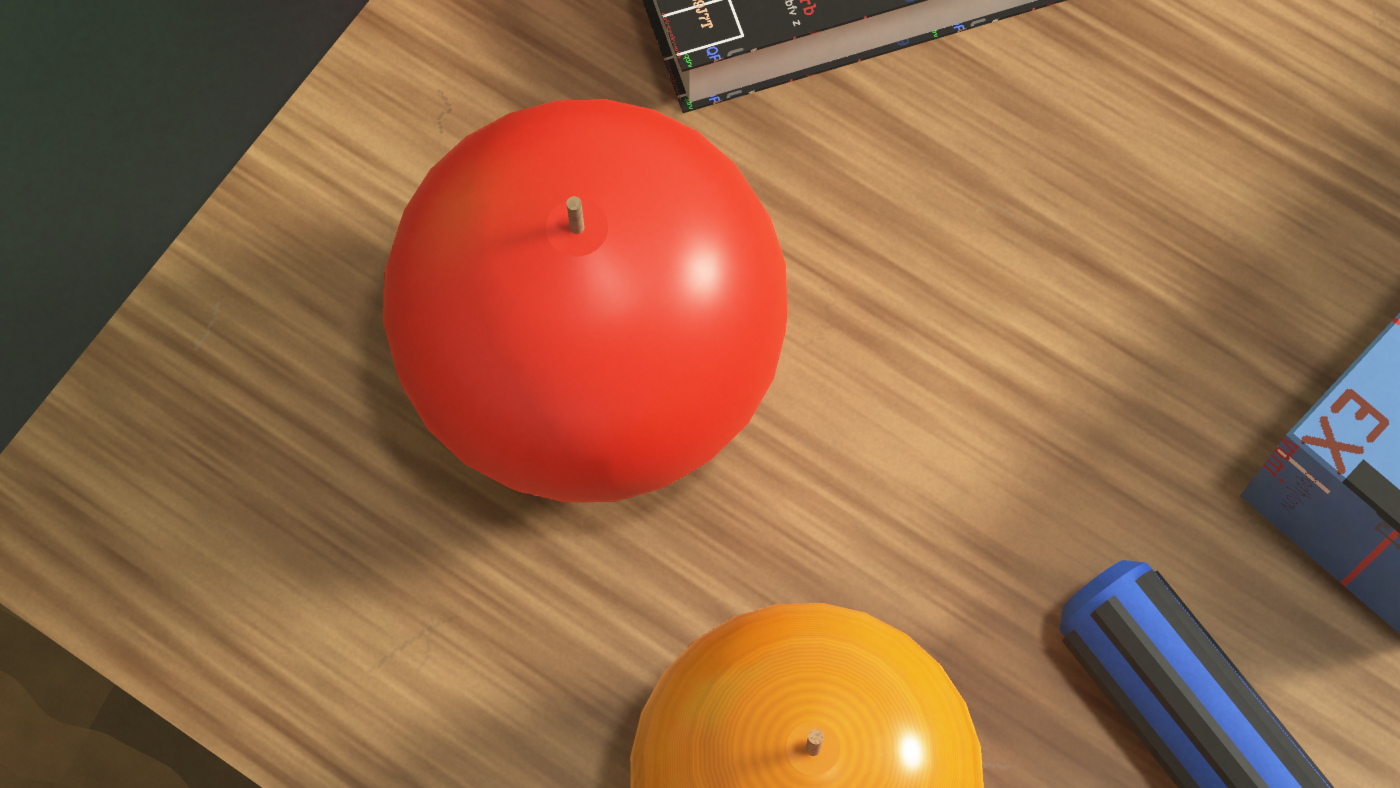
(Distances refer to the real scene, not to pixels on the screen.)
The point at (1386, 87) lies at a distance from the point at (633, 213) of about 17.8 centimeters.
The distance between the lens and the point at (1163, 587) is 42.5 centimeters.
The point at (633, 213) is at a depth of 39.8 centimeters.
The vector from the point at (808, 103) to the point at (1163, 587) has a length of 12.7 centimeters.
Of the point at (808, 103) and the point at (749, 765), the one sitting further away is the point at (808, 103).
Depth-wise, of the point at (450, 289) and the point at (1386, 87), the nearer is the point at (450, 289).
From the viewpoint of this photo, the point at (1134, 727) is 42.4 centimeters away.
